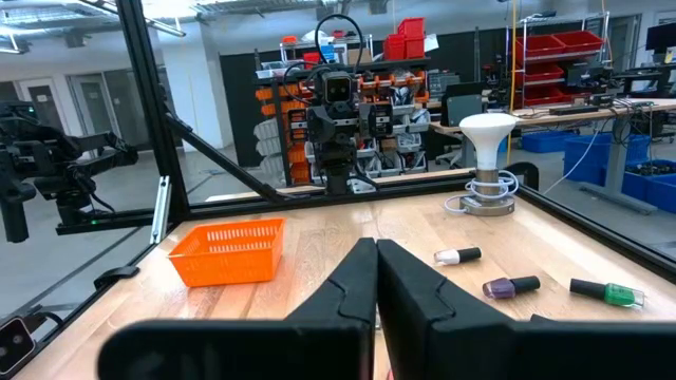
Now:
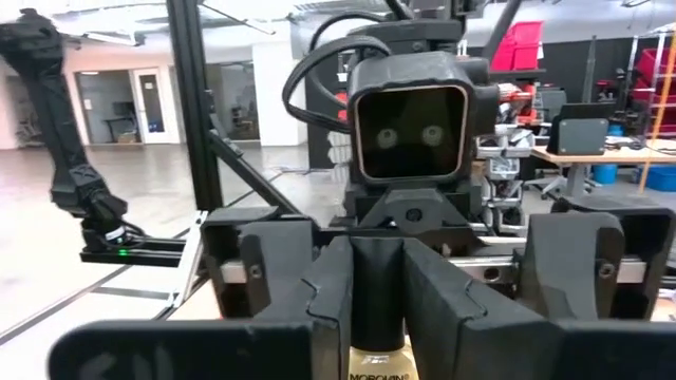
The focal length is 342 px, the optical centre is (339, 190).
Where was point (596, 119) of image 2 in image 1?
[473, 95]
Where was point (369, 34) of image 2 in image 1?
moved
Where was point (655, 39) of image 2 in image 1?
[521, 29]
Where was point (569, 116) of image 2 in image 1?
[453, 94]
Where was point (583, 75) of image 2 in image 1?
[473, 61]
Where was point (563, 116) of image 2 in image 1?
[449, 95]
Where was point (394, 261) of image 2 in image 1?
on the gripper
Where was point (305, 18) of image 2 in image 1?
[216, 18]
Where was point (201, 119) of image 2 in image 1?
[157, 107]
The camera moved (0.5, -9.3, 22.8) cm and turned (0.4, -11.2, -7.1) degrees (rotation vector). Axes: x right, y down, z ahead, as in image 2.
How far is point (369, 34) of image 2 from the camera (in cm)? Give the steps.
Match in image 1: it moved, so can't triangulate
Estimated depth ≈ 19.2 cm
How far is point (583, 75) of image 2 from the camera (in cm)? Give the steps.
Match in image 1: (473, 61)
Lens distortion: small
Corrected for the turn = (473, 61) rotated by (-0.4, 11.2, 7.1) degrees = (574, 74)
Parallax in x = 574 − 583 = -9 px, too small to triangulate
Estimated depth ≈ 399.4 cm
